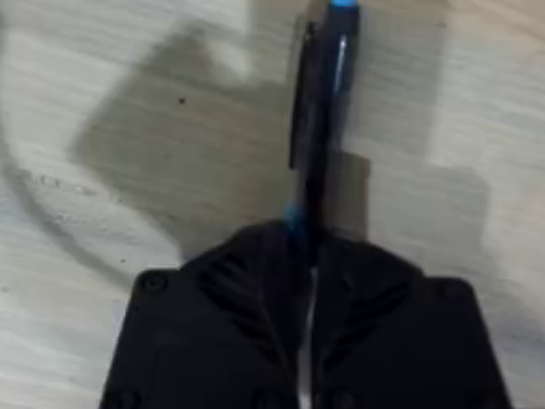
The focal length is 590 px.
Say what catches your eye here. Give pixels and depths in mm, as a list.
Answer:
- pen (322, 108): 188 mm

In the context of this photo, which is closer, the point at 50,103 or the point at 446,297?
the point at 446,297

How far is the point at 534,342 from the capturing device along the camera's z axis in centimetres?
22.7

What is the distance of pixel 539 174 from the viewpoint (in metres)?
0.193

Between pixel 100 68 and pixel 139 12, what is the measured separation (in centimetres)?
2.2

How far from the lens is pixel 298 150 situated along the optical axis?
0.198 m

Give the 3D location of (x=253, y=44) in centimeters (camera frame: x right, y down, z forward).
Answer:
(-0.6, -4.8, 17.7)

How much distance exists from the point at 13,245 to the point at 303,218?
10.5 cm

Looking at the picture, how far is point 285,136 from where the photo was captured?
19.1 centimetres

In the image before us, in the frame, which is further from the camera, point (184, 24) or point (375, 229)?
point (375, 229)

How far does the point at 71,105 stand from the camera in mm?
188

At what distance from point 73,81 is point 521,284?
0.171 m

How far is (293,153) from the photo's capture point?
189mm

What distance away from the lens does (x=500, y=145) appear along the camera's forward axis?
0.189m

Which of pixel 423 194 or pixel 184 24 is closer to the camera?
pixel 184 24

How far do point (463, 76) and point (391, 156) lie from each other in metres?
0.034

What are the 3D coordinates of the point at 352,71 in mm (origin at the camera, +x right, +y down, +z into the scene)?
(25, -41, 180)

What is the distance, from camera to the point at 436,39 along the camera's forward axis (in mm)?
173
